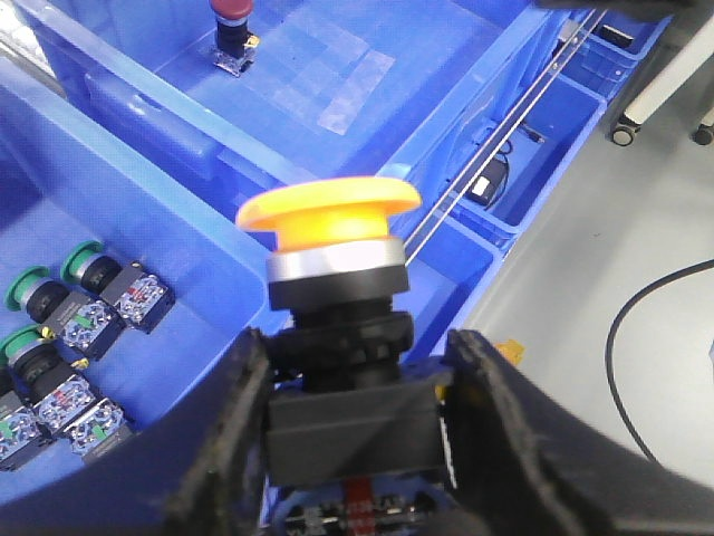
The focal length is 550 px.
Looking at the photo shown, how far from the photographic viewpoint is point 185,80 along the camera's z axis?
0.545 metres

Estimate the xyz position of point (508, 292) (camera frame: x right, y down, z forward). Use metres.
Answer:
(0.367, 0.114, 1.345)

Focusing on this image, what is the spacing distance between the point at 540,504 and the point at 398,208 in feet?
0.213

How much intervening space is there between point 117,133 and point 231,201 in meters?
0.109

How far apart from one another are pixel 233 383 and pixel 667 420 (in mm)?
1333

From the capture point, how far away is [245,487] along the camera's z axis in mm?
88

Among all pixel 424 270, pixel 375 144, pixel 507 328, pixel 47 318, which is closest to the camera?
pixel 47 318

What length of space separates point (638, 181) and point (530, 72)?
1.153 m

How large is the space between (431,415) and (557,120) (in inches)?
52.69

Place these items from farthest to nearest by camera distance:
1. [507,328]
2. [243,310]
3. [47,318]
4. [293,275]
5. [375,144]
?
1. [507,328]
2. [375,144]
3. [47,318]
4. [243,310]
5. [293,275]

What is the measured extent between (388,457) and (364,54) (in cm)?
56.2

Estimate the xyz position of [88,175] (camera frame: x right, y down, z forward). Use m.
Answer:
(-0.169, -0.043, 0.347)

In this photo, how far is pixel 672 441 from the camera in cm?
116.0

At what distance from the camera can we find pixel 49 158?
0.371 meters

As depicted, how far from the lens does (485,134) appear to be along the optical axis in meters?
0.540

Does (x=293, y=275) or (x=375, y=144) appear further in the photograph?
(x=375, y=144)

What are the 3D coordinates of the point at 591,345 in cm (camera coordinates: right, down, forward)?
(53.8, 23.1, 127.3)

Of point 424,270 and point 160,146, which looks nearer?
point 160,146

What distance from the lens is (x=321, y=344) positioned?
0.104m

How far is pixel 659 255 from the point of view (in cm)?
140.5

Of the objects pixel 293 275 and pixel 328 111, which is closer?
pixel 293 275

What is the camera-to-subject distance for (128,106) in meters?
0.357

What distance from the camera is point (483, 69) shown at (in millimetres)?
383
